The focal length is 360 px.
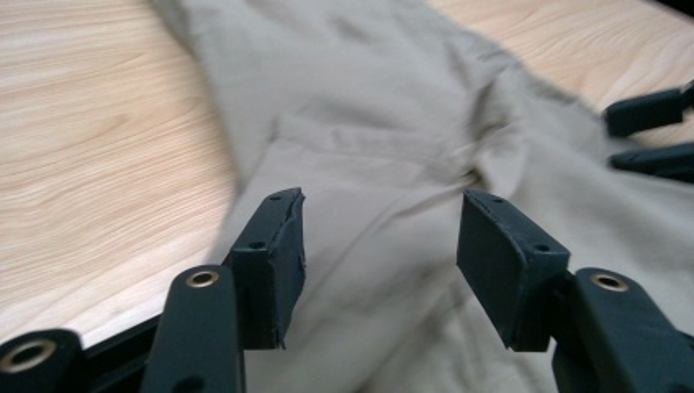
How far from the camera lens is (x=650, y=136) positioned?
0.248 meters

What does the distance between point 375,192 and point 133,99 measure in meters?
0.159

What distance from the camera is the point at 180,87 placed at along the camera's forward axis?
0.745 ft

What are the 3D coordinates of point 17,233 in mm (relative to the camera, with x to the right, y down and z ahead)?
(-145, 16, 155)

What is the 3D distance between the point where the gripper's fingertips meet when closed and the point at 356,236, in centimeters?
6.1

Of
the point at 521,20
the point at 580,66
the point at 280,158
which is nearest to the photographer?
the point at 280,158

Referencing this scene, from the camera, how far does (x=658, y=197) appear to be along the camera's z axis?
19.7 centimetres

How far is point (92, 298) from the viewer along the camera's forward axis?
14.2cm

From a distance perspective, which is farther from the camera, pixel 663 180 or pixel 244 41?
pixel 244 41

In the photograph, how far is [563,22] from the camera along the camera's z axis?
35.3 centimetres

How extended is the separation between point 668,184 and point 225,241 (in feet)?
0.793

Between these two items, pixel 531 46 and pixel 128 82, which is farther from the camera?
pixel 531 46

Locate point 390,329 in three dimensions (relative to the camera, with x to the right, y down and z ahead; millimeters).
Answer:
(18, 55, 147)

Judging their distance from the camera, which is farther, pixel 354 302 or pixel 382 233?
pixel 382 233

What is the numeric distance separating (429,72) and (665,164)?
0.151 m

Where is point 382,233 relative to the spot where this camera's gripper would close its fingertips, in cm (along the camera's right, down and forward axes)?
(0.7, 1.0, 6.0)

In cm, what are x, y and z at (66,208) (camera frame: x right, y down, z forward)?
(-13.2, 0.6, 16.5)

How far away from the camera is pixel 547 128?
235mm

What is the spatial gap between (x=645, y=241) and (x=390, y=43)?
212 millimetres

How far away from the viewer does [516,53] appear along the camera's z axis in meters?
0.303

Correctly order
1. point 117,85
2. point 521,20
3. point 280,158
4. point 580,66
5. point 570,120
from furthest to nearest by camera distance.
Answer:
point 521,20, point 580,66, point 570,120, point 117,85, point 280,158

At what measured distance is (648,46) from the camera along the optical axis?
341 mm

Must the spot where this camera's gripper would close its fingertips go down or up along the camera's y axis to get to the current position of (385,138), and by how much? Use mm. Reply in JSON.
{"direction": "up", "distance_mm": 43}

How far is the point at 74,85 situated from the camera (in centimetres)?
21.7

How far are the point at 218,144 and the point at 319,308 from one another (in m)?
0.110

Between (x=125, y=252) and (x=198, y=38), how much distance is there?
0.159 metres

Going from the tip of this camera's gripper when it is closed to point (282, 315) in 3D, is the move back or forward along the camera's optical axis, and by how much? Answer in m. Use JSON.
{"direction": "back", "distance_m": 0.034}
